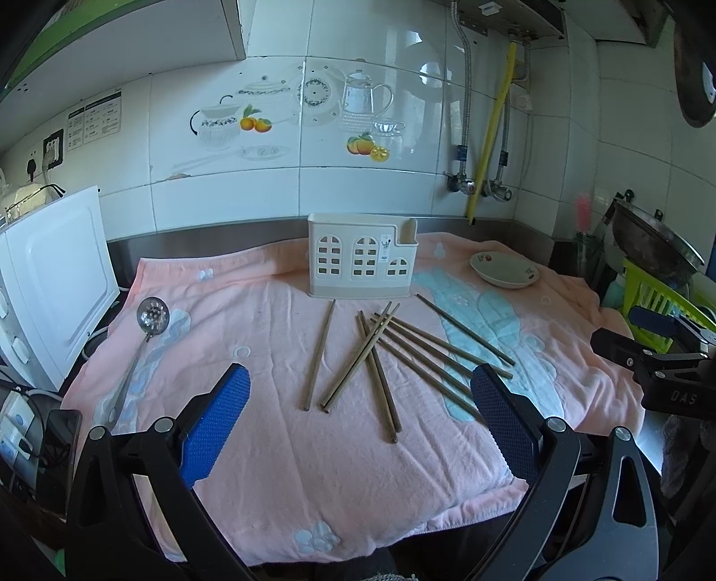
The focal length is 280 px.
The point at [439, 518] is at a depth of 187 mm.
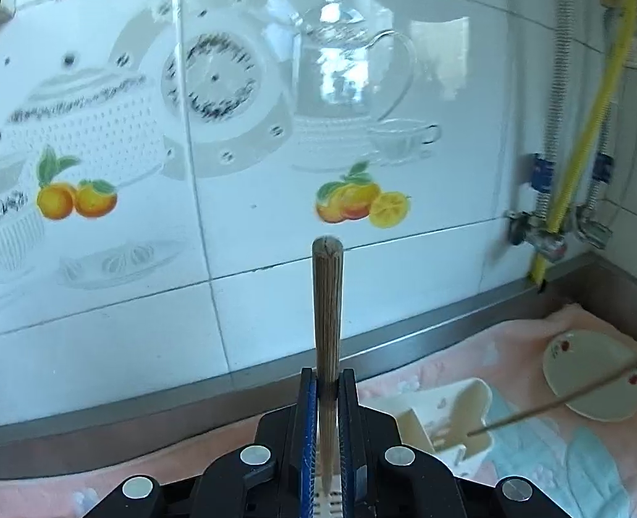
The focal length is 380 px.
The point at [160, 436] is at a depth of 329 mm.
